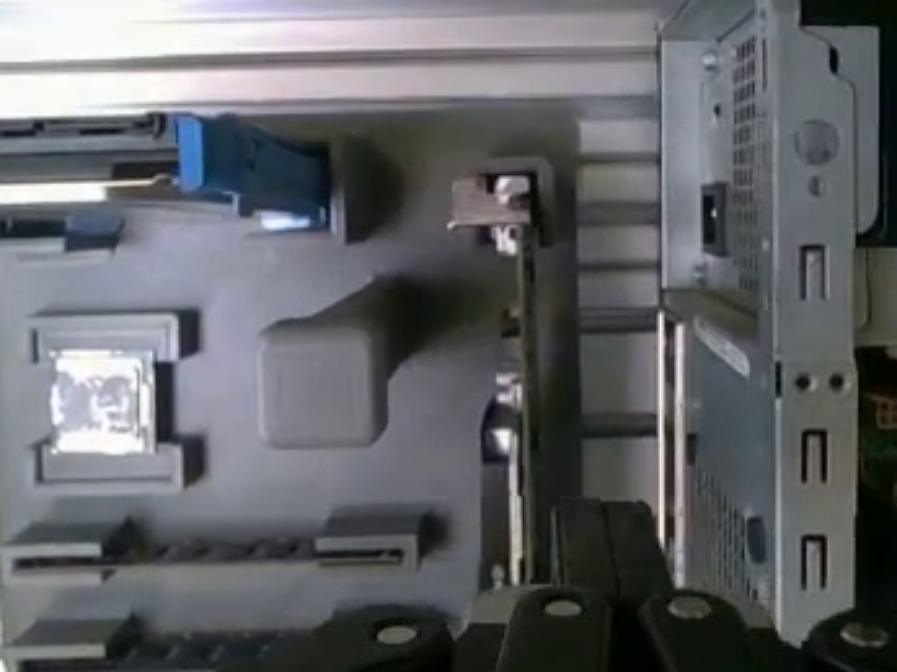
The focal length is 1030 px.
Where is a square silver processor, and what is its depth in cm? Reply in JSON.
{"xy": [102, 401], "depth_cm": 36.1}
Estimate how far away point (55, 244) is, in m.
0.337
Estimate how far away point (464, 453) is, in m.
0.373
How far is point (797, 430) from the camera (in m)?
0.210
